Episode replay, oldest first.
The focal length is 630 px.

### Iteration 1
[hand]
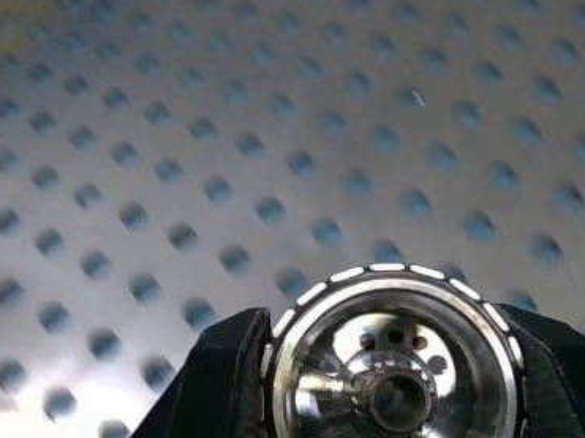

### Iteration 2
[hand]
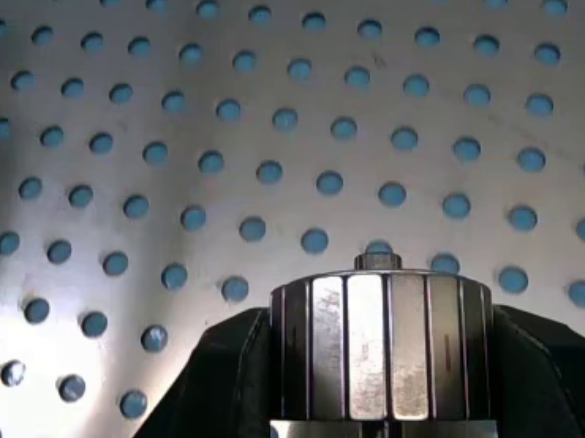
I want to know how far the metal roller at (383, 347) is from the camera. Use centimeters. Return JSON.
{"result_cm": 8.8}
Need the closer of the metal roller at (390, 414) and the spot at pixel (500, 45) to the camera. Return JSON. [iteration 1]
{"result": "metal roller at (390, 414)"}
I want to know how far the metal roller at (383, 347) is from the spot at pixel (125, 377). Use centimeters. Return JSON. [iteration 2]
{"result_cm": 7.8}
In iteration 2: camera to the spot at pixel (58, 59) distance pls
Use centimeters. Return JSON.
{"result_cm": 17.9}
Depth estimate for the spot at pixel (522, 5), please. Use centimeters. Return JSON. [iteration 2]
{"result_cm": 16.7}
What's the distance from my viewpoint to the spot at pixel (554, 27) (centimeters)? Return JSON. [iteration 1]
{"result_cm": 17.8}
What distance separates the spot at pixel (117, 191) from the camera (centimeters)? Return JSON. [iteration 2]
{"result_cm": 16.2}
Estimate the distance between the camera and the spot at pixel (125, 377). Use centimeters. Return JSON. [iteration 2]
{"result_cm": 14.4}
